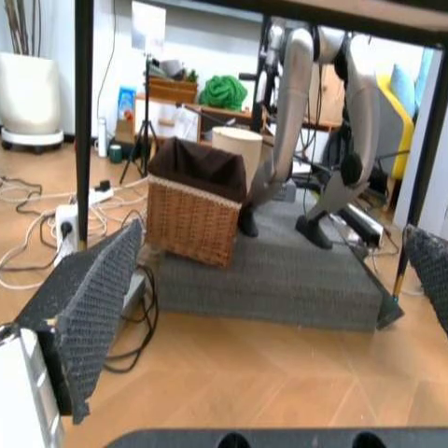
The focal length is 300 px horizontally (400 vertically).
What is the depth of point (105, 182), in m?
1.687
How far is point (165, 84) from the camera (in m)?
2.211
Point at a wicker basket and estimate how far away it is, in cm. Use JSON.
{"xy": [192, 223], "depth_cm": 98.9}
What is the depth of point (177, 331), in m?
0.941
